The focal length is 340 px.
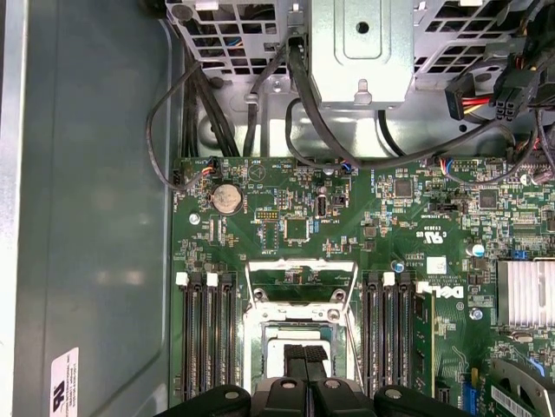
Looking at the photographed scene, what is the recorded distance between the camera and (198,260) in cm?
24.3

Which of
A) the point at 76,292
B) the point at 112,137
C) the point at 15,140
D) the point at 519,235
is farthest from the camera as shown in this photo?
the point at 519,235

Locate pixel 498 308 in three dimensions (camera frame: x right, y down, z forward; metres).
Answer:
(0.150, 0.065, 0.231)

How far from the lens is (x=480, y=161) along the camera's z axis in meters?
0.237

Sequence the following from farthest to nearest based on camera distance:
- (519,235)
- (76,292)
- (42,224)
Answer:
(519,235)
(76,292)
(42,224)

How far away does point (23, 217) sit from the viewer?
111 mm

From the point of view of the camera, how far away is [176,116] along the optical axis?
25.2 centimetres

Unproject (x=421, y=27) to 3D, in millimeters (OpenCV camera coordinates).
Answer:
(80, -104, 189)

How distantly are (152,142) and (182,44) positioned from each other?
86 mm

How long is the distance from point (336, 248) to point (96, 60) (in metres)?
0.177

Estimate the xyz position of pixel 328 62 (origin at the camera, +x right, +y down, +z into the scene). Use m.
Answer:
(0.024, -0.071, 0.162)

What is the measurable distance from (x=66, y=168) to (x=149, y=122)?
0.083 metres

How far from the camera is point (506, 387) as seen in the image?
19.4 cm

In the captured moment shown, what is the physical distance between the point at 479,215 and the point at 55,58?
0.255m

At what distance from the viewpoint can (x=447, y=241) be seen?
236 mm

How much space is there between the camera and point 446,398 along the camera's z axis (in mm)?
222

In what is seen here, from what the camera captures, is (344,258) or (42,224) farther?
(344,258)

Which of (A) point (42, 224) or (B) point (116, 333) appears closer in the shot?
(A) point (42, 224)

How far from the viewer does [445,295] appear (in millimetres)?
234

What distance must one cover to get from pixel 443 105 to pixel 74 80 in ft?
0.784

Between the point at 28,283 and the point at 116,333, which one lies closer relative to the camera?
the point at 28,283

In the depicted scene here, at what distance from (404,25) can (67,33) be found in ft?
0.481

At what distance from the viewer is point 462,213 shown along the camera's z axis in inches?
9.29
